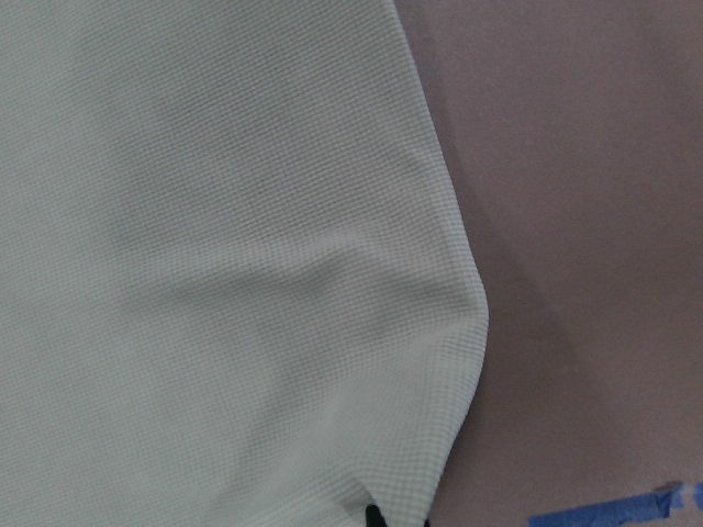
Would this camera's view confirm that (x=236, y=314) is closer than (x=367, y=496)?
No

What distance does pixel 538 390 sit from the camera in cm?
19.0

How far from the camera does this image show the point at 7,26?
22.1 centimetres

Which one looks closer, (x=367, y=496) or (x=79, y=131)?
(x=367, y=496)

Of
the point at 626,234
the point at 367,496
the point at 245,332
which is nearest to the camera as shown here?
the point at 367,496

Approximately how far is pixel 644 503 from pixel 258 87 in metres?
0.21

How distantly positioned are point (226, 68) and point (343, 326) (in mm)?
113

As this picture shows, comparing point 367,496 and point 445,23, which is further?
point 445,23

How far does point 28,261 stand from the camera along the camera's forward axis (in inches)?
8.69

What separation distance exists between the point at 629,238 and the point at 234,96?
160 millimetres

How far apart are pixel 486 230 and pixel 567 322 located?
0.04 m

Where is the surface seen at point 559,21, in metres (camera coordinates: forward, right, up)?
(0.186, 0.076, 0.088)

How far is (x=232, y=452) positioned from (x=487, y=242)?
0.13 meters

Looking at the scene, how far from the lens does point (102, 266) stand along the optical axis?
0.21 metres

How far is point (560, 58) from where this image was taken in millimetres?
186

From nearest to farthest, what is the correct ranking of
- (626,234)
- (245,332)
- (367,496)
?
(367,496) < (626,234) < (245,332)

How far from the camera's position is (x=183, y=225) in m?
0.21

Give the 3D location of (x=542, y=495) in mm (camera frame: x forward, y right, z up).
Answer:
(191, 71, -88)

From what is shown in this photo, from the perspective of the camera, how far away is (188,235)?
0.685 feet

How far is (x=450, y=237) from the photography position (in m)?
0.19

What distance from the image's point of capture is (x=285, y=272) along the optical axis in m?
0.20

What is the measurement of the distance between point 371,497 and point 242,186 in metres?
0.12

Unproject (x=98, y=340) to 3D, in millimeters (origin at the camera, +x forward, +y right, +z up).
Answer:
(216, -109, -34)
